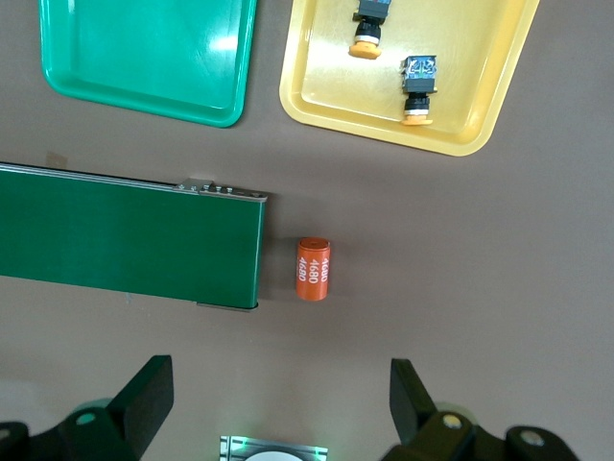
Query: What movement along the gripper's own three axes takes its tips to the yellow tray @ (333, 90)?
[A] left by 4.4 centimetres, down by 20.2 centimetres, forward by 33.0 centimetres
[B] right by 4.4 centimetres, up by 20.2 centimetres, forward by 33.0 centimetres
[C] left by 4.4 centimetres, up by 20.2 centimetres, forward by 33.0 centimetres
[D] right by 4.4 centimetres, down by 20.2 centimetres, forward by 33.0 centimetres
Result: [B] right by 4.4 centimetres, up by 20.2 centimetres, forward by 33.0 centimetres
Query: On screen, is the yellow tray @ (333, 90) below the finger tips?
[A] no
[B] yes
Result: [A] no
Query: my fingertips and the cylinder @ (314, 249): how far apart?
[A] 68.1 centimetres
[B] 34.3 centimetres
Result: [B] 34.3 centimetres
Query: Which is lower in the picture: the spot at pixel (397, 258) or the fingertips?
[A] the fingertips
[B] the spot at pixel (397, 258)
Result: [A] the fingertips
